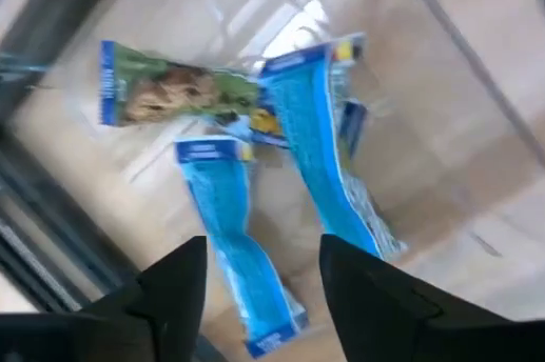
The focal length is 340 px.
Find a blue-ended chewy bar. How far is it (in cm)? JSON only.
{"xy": [214, 156], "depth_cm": 17.0}
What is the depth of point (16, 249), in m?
0.233
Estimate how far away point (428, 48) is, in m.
0.160
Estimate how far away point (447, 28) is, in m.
0.156
